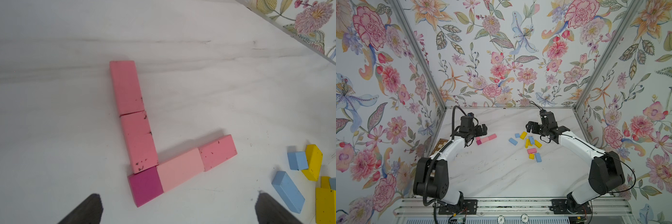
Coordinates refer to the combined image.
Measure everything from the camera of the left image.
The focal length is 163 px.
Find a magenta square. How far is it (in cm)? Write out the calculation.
Position in the image: (146, 185)
Opposite edges: (131, 191), (161, 182)
Apparent size = √((161 − 131)² + (191 − 182)²) = 31 px
Physical size ≈ 3.2 cm
Depth = focal length × physical size / apparent size = 163 × 3.2 / 31 = 16.8 cm
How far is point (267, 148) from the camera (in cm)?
28.2
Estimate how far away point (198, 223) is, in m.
0.203
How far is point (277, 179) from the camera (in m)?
0.268
